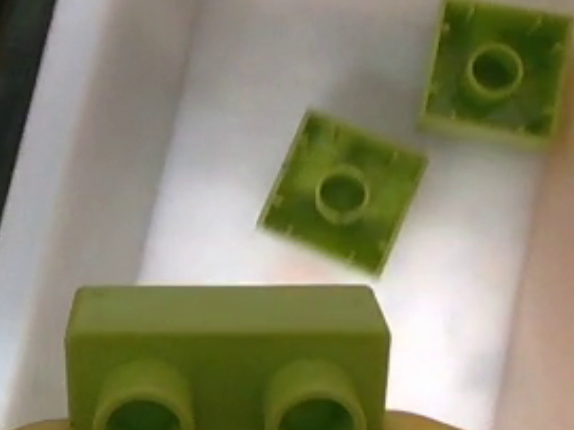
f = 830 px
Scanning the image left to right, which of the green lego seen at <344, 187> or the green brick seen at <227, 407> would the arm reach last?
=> the green lego
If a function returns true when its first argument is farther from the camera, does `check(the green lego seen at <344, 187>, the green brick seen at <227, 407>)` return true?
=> yes
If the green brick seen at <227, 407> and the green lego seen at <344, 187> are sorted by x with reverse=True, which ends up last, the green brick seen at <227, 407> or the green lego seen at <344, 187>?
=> the green brick
